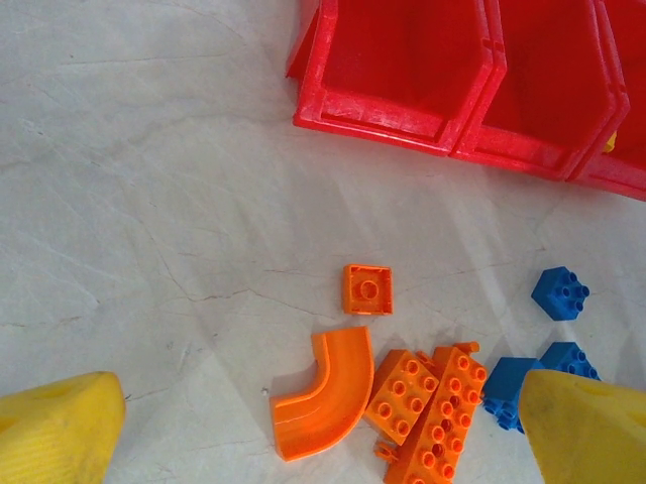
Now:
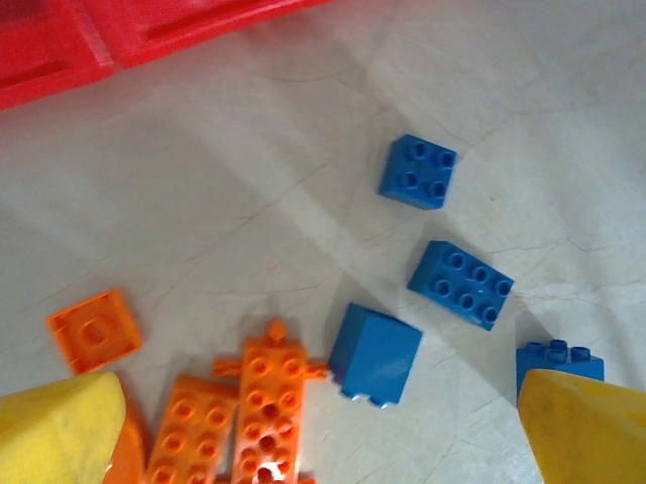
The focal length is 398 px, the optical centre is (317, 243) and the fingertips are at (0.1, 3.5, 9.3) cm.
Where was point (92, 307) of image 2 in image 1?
[373, 272]
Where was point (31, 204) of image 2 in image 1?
[353, 197]
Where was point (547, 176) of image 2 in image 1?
[620, 337]
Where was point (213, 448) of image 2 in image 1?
[420, 406]
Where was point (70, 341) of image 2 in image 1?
[352, 287]
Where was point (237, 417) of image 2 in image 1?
[435, 394]
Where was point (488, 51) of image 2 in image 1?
[599, 248]
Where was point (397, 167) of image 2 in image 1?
[554, 283]
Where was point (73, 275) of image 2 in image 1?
[358, 250]
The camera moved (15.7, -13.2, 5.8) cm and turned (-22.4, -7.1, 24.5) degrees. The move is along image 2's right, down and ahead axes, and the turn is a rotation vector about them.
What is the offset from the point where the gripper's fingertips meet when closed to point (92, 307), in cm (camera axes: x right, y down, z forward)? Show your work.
Match in image 1: (373, 272)
Lens distortion: small
Corrected for the turn = (373, 272) rotated by (22.4, 7.1, -24.5) degrees = (401, 75)
Parallax in x = 401 - 92 = 309 px
Pixels from centre = 401 - 317 = 84 px
Depth = (focal length * move right - pixels from centre * move ahead) / parallax = (398 * 15.7 - 84 * 5.8) / 309 = (6248.6 - 487.2) / 309 = 5761.4 / 309 = 18.6 cm
Right of the camera = (x - centre x) * depth / focal length = (92 - 317) * 18.6 / 398 = -10.5 cm
Down from the camera = (y - centre y) * depth / focal length = (307 - 243) * 18.6 / 398 = 3.0 cm
Offset = (right, down, depth) - fingertips = (-10.5, 3.0, 18.6) - (0.1, 3.5, 9.3) = (-10.6, -0.5, 9.3) cm
Between the fingers? no
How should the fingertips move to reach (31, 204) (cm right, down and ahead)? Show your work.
Match in image 1: (353, 197)
Lens distortion: small
Corrected for the turn = (353, 197) rotated by (22.4, 7.1, -24.5) degrees = (348, 0)
Parallax in x = 348 - 31 = 317 px
Pixels from centre = 348 - 317 = 31 px
Depth = (focal length * move right - pixels from centre * move ahead) / parallax = (398 * 15.7 - 31 * 5.8) / 317 = (6248.6 - 179.8) / 317 = 6068.8 / 317 = 19.1 cm
Right of the camera ~ -13.9 cm
Down from the camera ~ -1.9 cm
Offset = (right, down, depth) - fingertips = (-13.9, -1.9, 19.1) - (0.1, 3.5, 9.3) = (-14.0, -5.4, 9.8) cm
Between the fingers? no
